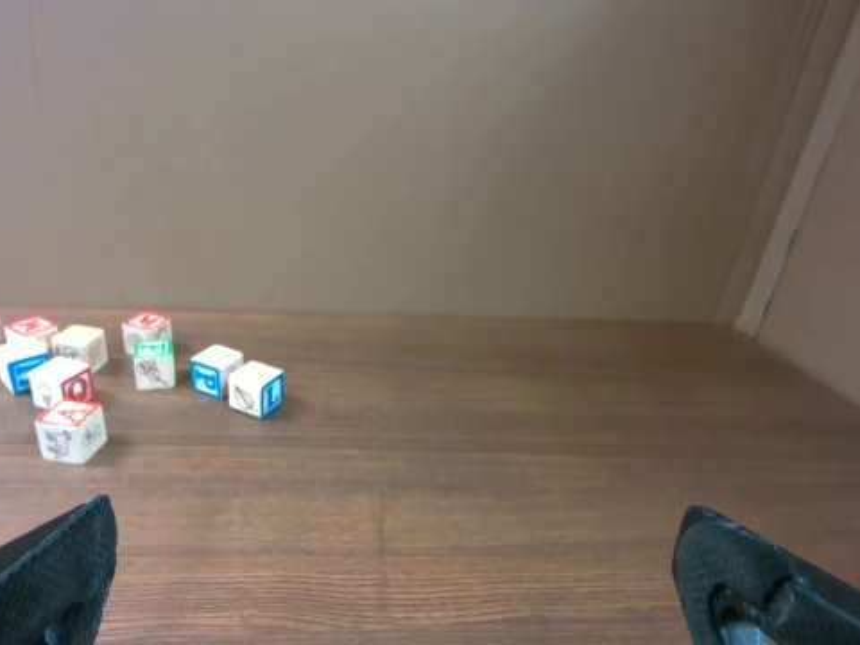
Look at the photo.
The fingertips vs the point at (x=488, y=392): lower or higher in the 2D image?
lower
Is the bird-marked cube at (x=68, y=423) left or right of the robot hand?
left
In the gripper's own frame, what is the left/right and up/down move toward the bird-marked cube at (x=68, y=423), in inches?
8.4 to the left / 5.7 down
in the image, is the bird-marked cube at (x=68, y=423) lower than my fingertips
no
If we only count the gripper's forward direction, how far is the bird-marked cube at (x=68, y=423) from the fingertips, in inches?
9.5
